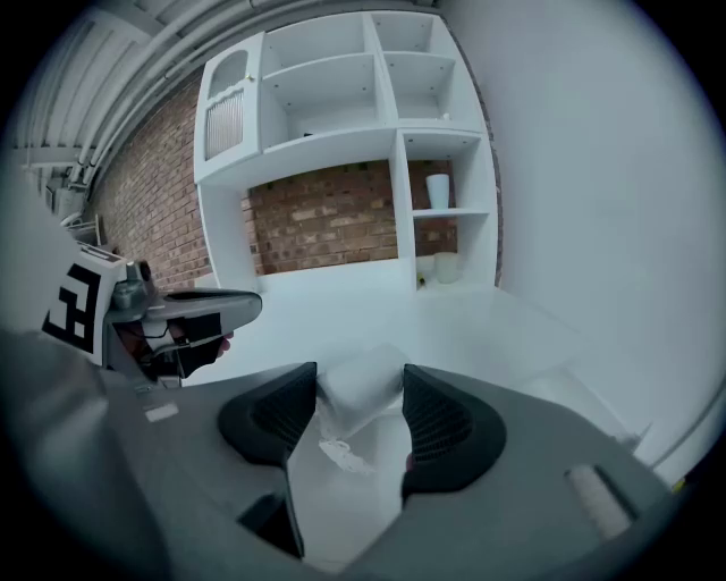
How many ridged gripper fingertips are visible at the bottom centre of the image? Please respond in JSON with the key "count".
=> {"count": 2}
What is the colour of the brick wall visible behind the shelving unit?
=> Reddish brown
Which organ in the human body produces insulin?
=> The pancreas
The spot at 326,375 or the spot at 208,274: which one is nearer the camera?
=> the spot at 326,375
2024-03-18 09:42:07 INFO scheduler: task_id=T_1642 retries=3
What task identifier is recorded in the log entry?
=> T_1642
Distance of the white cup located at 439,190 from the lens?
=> ~501 millimeters
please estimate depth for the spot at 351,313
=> ~460 millimeters
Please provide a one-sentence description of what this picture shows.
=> A gripper holds a pale object above a desk with a shelving hutch, while another gripper bearing a printed marker is visible at the left.
